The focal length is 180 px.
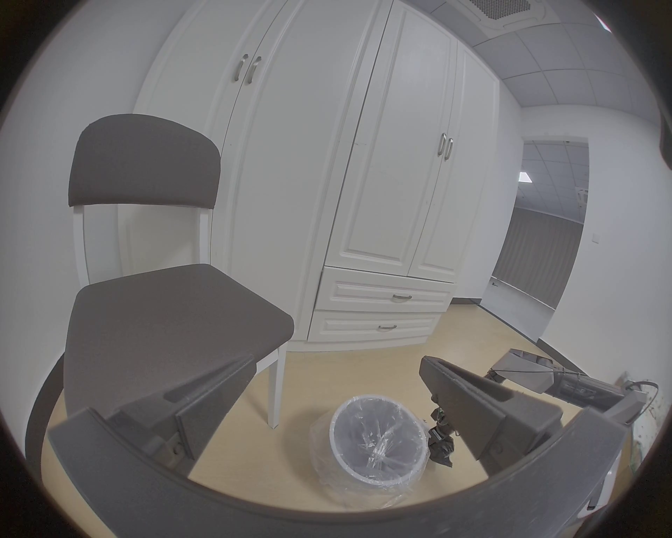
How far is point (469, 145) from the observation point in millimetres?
640

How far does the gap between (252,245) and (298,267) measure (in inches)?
7.03

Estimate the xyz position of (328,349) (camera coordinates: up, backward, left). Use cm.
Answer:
(-39.1, -84.8, 3.7)

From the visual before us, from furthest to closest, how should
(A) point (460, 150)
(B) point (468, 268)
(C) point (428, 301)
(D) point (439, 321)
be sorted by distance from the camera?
(B) point (468, 268) → (D) point (439, 321) → (C) point (428, 301) → (A) point (460, 150)

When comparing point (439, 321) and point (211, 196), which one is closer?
point (211, 196)

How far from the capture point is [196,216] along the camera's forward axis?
476mm

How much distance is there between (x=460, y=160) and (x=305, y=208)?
2.447ft

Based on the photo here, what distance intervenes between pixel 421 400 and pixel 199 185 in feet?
3.679

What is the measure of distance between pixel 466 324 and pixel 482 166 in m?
1.406

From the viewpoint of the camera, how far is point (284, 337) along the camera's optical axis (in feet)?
0.967

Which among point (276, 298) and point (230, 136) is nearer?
point (230, 136)

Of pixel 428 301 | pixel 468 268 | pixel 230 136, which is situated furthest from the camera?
pixel 468 268

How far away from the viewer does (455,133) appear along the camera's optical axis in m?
0.603

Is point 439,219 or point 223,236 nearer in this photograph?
point 223,236

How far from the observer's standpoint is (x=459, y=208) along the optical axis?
0.754 meters

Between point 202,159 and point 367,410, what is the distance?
0.777 m

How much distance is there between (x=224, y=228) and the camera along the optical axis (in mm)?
523

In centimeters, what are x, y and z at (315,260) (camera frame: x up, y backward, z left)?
(3.3, -65.4, 7.3)

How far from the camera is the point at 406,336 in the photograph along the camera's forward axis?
97.5cm

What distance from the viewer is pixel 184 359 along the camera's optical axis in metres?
0.177

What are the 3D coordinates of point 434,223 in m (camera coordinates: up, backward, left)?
(0.207, -0.744, -0.443)

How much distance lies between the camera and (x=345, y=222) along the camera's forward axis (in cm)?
63.2

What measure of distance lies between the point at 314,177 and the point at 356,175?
0.477ft
